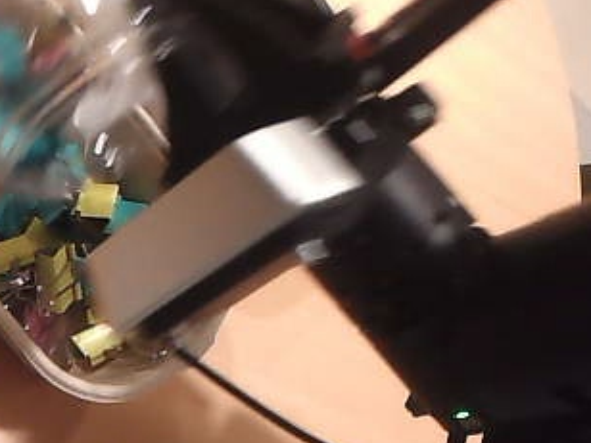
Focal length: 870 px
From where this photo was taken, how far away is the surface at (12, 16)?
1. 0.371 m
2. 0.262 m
2.

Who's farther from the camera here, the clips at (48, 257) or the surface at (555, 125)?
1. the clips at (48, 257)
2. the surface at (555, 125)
2.

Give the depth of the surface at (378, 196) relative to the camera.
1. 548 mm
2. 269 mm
2.

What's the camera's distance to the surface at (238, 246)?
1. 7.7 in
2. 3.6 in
1.

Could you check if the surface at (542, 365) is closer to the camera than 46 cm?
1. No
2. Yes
2.

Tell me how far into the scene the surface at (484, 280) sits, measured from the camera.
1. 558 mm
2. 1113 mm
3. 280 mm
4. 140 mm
3.

